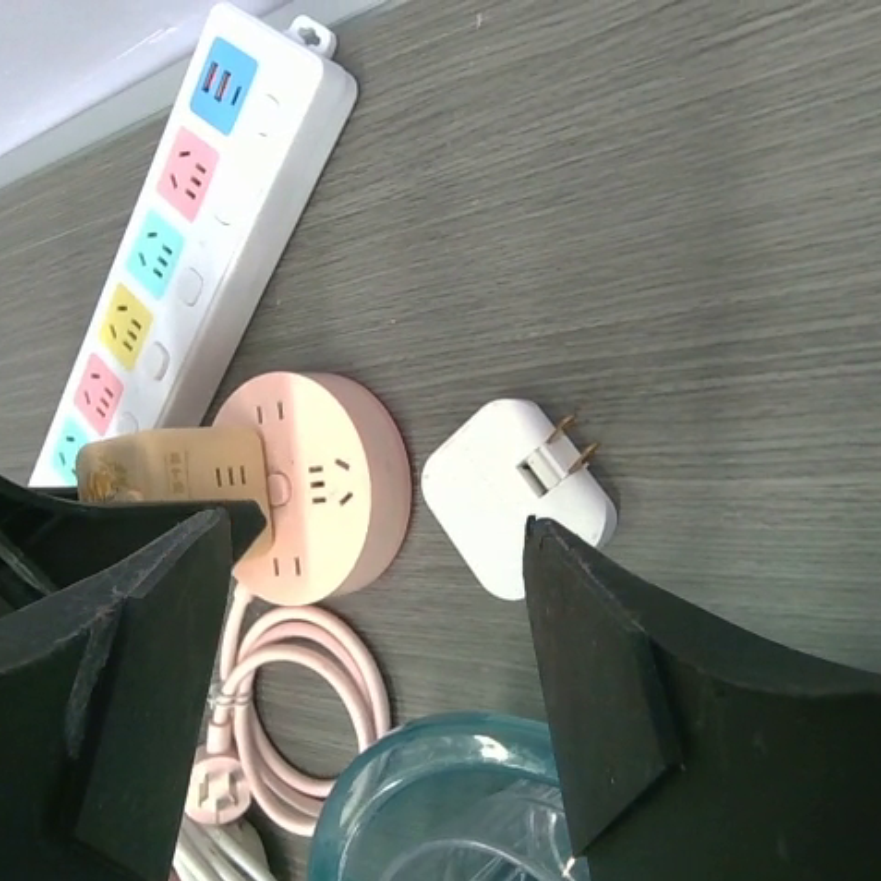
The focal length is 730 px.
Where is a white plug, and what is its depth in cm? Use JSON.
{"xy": [512, 466], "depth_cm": 26.1}
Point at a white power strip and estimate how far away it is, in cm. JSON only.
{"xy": [265, 102], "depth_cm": 30.3}
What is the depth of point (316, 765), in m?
0.345
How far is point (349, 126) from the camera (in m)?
0.315
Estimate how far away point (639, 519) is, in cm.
25.2
